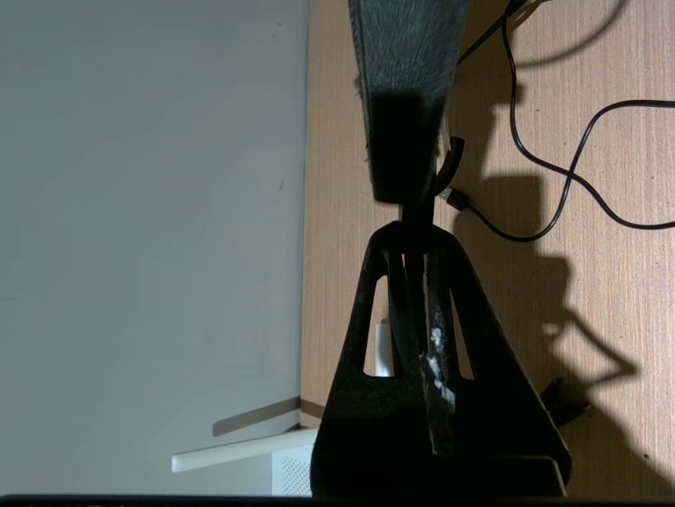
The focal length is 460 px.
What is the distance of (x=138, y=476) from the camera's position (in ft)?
1.350

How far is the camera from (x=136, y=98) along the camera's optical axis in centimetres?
43.2

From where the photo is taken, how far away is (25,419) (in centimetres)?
35.5

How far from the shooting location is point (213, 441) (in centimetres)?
46.8

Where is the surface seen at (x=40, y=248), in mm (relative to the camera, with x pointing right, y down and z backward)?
(-230, -3, -369)

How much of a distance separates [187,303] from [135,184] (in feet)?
0.397

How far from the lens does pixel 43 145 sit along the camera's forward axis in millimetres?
375

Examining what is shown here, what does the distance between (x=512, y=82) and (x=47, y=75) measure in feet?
1.286

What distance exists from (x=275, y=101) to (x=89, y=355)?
0.338 m

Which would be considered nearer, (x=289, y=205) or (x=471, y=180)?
(x=471, y=180)

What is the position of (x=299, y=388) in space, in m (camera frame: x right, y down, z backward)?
(-0.045, 0.165, -0.558)

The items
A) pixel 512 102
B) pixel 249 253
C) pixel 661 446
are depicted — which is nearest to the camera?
pixel 661 446

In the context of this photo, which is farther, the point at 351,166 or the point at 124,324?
the point at 351,166

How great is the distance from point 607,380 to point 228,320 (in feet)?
1.182

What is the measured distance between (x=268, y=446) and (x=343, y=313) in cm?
16.0

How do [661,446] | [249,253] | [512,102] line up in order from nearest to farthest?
[661,446] → [512,102] → [249,253]

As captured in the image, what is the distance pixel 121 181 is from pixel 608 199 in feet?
1.356

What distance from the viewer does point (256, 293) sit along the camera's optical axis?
0.518 meters

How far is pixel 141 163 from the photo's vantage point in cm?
43.1

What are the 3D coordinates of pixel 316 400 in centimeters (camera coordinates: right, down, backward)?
(-2.4, 17.4, -54.1)

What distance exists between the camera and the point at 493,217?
1.338 feet

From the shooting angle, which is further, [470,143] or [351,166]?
[351,166]

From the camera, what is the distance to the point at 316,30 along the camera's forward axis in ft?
1.959
